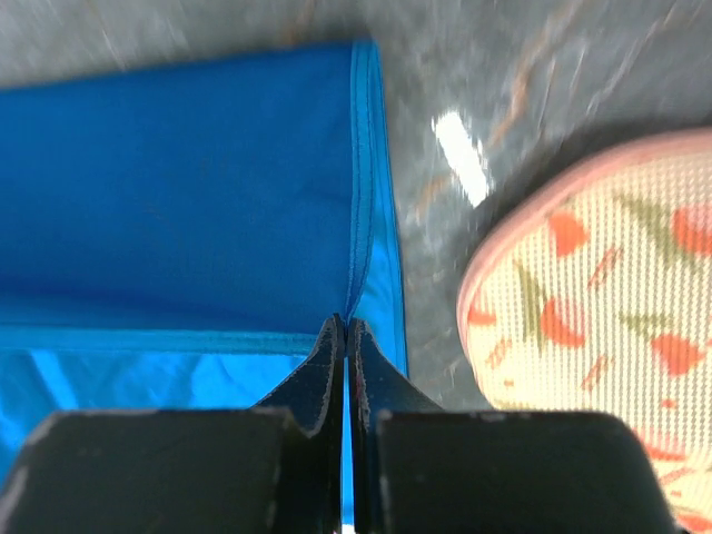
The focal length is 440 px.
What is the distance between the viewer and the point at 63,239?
0.217 m

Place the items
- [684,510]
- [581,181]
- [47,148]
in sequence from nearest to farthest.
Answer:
[581,181]
[47,148]
[684,510]

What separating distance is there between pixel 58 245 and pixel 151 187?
0.205 feet

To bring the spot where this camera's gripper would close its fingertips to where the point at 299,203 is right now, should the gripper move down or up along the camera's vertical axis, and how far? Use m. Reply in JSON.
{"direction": "up", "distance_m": 0.050}

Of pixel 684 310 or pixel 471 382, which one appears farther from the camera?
pixel 471 382

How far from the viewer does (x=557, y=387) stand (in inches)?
8.80

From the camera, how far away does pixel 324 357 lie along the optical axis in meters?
0.107

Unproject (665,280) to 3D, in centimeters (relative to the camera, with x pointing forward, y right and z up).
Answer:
(19.3, 14.0, -0.6)

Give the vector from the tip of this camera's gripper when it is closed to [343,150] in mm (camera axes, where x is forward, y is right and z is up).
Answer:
(38, -3, 71)

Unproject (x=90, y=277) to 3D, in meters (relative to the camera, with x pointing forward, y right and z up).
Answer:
(0.218, -0.133, -0.005)

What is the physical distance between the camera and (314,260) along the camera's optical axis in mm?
196

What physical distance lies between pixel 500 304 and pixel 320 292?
88 mm

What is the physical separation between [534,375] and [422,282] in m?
0.077

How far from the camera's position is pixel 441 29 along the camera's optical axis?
0.651 ft

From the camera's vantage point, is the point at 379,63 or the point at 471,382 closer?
the point at 379,63

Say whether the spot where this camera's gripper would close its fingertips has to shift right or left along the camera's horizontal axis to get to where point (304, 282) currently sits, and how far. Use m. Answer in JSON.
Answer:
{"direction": "left", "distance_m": 0.021}

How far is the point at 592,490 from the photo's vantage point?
3.0cm

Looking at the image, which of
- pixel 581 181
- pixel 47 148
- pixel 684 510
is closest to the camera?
pixel 581 181

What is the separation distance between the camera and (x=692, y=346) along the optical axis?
0.199 m

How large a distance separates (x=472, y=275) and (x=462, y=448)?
18.8 centimetres

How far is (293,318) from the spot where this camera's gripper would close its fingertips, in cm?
6.2

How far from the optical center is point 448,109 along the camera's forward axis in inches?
8.35

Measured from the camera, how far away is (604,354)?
0.211 metres

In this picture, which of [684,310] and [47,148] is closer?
[684,310]

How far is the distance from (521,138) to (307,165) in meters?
0.108

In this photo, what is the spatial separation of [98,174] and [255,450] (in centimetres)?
21.7

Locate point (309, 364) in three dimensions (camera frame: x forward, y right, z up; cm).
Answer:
(10.2, -1.0, -2.3)
